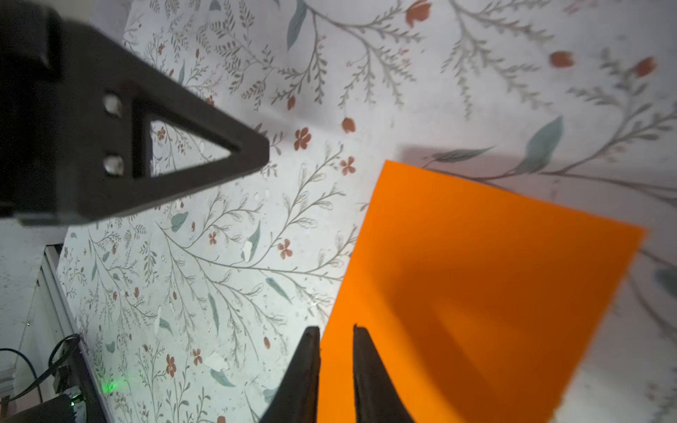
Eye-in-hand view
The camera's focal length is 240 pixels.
Find the difference in distance from the camera, the point at (x=261, y=376) versus the point at (x=70, y=190). [inches] Format: JSON
Answer: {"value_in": 4.0}
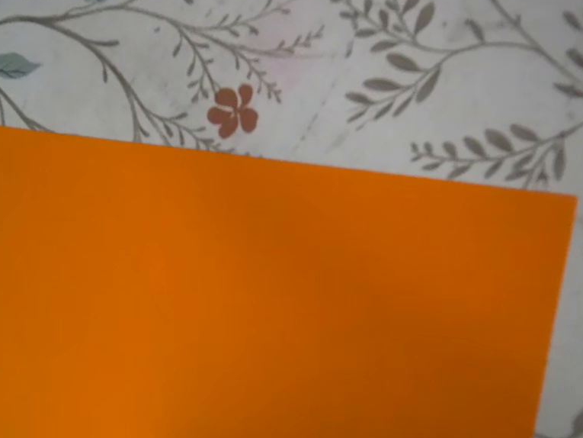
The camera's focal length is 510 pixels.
Find the difference in distance from the camera, the point at (x=472, y=17) versus the point at (x=567, y=233). [inches] Format: JSON
Answer: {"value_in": 0.8}
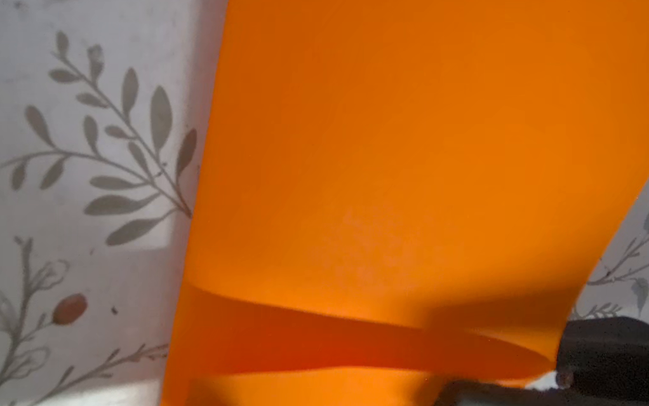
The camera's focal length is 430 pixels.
Find the difference in distance from the camera, the point at (x=112, y=298) versus the point at (x=26, y=10). [inches] Format: JSON
Answer: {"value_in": 0.9}
